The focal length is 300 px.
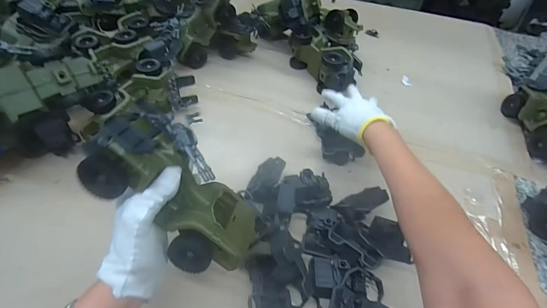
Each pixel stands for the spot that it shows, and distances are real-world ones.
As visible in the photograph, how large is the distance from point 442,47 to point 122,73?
77.6cm

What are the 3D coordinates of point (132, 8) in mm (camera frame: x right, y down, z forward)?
(-333, -344, 712)

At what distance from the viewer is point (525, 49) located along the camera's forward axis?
81.9 cm

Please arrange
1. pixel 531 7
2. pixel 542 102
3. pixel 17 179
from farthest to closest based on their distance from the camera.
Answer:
pixel 531 7 > pixel 542 102 > pixel 17 179

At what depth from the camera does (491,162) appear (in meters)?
0.527

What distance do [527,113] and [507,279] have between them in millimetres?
510

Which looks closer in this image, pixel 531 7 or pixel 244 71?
pixel 244 71

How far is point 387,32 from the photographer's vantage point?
83.8 centimetres

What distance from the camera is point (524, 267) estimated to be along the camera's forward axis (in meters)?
0.408

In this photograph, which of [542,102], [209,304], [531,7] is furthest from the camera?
[531,7]

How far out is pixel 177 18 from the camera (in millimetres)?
622

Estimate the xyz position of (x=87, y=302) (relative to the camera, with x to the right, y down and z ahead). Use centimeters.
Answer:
(-16.4, 13.1, 26.5)

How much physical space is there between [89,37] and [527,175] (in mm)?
858

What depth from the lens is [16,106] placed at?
0.413 m

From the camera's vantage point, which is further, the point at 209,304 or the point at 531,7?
the point at 531,7

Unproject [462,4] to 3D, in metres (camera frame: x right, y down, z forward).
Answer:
(1.200, -0.945, 1.907)

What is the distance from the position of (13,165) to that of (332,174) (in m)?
0.516

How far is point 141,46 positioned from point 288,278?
524 mm

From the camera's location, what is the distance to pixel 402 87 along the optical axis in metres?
0.670

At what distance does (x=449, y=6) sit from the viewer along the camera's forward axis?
1936 mm

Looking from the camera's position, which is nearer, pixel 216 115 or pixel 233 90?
pixel 216 115

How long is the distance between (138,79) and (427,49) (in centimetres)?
70.2

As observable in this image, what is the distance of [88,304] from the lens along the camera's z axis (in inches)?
10.40
